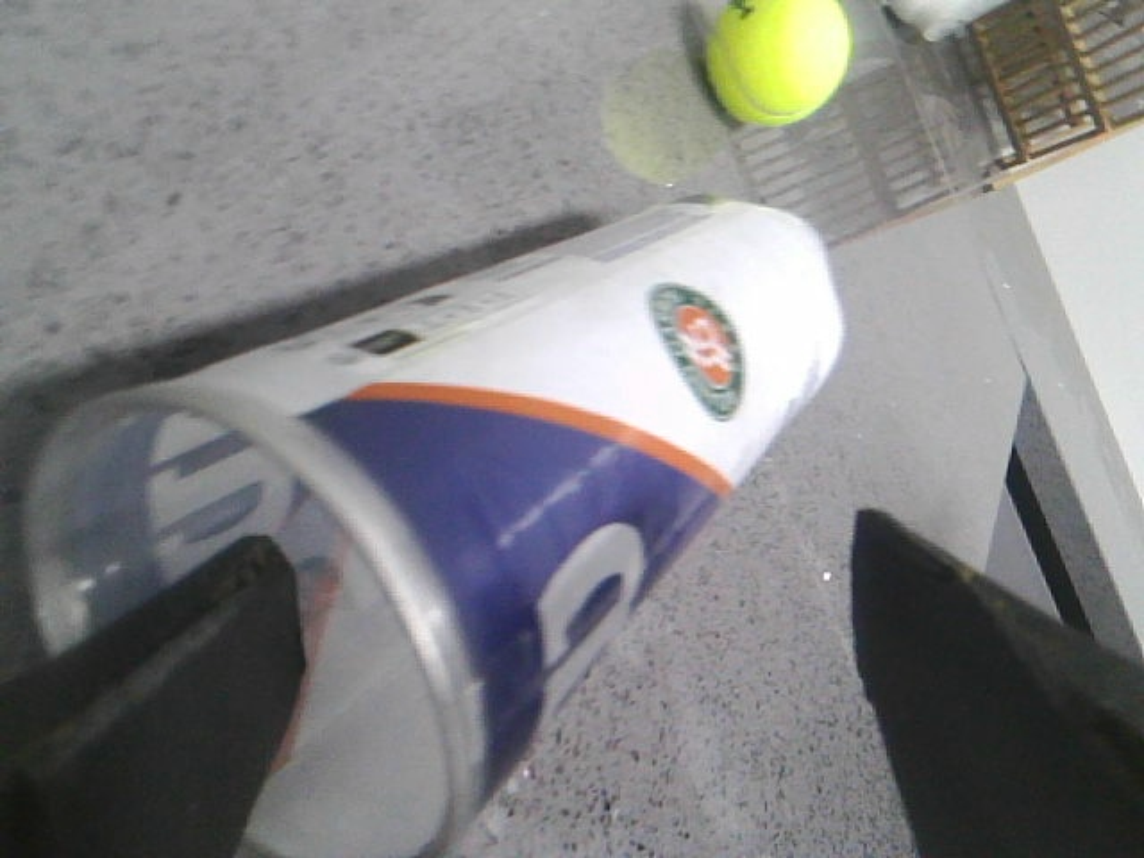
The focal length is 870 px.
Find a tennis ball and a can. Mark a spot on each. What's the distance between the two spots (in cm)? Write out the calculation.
Tennis ball: pixel (776, 52), depth ~ 39.2 cm
Can: pixel (478, 460), depth ~ 11.0 cm
Gap in the image plane ~ 18.9 cm
Depth gap = 39.2 - 11.0 = 28.2 cm
Distance = sqrt(gap in the image plane**2 + depth gap**2) = sqrt(18.9**2 + 28.2**2) = 33.9 cm
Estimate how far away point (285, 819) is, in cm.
12.9
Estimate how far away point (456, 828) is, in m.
0.103
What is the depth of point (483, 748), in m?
0.101
